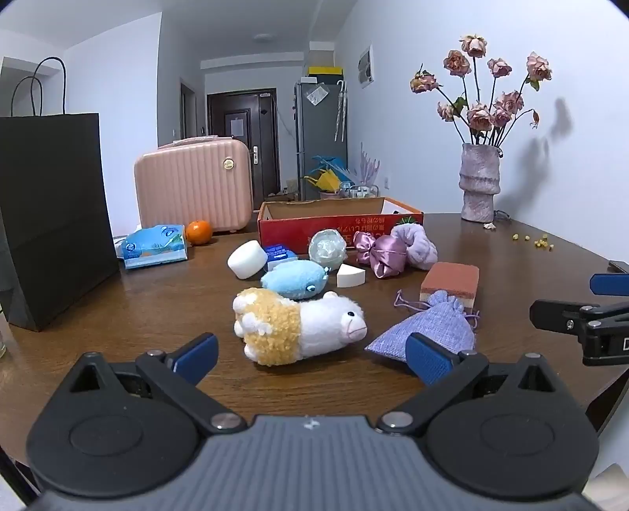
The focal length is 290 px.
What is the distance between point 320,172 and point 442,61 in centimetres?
195.8

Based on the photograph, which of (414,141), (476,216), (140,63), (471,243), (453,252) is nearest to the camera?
(453,252)

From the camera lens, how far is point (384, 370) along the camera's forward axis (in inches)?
9.87

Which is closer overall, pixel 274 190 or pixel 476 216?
pixel 476 216

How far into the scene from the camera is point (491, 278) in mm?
422

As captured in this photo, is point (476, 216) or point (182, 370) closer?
point (182, 370)

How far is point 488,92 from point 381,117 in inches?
50.23

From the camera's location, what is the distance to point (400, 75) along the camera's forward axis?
62.60 inches

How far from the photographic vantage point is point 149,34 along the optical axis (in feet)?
6.42

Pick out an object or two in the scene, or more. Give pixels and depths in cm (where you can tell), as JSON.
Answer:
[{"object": "lilac scrunchie", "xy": [414, 245], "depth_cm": 45.0}, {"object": "layered sponge", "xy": [450, 281], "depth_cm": 34.2}, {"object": "tissue pack", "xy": [153, 245], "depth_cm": 51.2}, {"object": "black paper bag", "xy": [51, 212]}, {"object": "orange", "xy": [198, 232], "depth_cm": 63.2}, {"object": "pink satin pouch", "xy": [379, 251], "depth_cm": 44.7}]

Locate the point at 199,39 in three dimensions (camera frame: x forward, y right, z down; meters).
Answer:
(2.864, -1.519, -2.977)

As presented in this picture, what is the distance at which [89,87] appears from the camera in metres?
2.02

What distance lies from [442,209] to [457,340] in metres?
1.33

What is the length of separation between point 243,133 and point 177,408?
5.10 m

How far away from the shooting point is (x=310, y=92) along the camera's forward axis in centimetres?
287.6

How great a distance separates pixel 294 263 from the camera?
41.0 cm

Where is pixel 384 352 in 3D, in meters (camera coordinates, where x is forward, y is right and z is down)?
(0.245, 0.063, 0.078)

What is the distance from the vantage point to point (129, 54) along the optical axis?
1.99m
